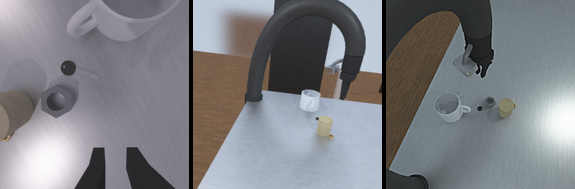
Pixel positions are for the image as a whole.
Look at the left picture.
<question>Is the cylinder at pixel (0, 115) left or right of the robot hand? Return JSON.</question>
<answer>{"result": "left"}</answer>
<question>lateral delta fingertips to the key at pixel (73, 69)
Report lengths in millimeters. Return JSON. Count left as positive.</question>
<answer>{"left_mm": 48}</answer>
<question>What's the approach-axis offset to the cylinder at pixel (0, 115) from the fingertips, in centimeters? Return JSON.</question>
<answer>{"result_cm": 4.8}</answer>
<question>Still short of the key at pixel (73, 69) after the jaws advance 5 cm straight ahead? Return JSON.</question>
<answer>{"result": true}</answer>
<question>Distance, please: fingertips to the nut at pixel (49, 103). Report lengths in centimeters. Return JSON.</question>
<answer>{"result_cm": 12.7}</answer>
